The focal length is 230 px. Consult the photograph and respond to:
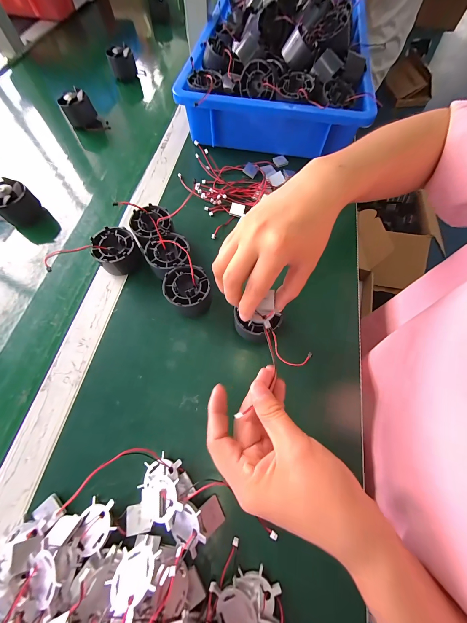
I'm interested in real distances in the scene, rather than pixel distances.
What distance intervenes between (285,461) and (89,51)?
1.028 meters

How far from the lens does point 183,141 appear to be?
400 millimetres

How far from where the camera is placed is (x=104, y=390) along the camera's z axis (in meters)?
0.250

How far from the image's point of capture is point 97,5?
2.232 ft

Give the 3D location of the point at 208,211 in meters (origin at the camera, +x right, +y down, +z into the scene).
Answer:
(-0.038, -0.150, 0.350)

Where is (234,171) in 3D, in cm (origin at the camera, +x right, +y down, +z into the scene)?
(0.1, -22.8, 38.1)

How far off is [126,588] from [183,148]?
0.527 metres

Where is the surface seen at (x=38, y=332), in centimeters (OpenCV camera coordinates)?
(-23.3, 2.5, 27.9)

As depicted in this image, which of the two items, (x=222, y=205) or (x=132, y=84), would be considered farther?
(x=132, y=84)

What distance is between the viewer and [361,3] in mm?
453

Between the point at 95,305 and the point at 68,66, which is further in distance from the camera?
the point at 68,66

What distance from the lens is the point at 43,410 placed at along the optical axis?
0.241m

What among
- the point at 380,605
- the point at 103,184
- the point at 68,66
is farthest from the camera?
the point at 68,66

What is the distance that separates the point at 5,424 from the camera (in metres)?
0.240

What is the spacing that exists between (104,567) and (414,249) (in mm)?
1103

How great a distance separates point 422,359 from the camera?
20.4 centimetres

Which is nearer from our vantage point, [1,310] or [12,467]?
[12,467]

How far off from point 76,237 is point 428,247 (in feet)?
3.479

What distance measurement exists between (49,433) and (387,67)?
1.316 meters

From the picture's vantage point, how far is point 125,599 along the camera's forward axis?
0.530 ft

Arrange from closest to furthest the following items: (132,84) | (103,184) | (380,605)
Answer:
1. (380,605)
2. (103,184)
3. (132,84)

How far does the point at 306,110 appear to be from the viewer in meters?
0.324

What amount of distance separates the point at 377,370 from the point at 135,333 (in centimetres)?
27.5
